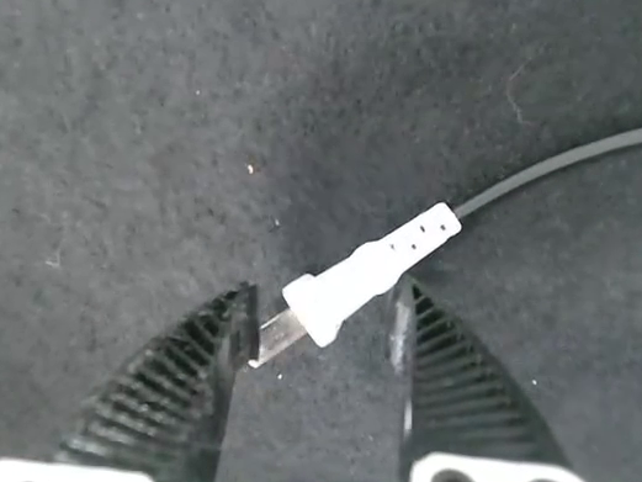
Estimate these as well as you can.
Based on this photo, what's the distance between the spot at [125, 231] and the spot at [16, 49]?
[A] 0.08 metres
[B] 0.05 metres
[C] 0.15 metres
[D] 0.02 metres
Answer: B
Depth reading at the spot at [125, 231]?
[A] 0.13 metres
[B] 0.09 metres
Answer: A
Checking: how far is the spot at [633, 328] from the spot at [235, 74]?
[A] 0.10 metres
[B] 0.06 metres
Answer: A
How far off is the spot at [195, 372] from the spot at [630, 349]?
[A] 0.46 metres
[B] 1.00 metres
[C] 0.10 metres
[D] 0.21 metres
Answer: C
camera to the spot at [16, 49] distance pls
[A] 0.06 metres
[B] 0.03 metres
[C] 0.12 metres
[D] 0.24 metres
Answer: C
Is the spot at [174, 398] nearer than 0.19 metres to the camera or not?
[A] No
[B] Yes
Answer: B
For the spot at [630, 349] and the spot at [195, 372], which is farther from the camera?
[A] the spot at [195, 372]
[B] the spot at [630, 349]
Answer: B
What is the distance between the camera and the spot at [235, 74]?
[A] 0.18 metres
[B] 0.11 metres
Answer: B
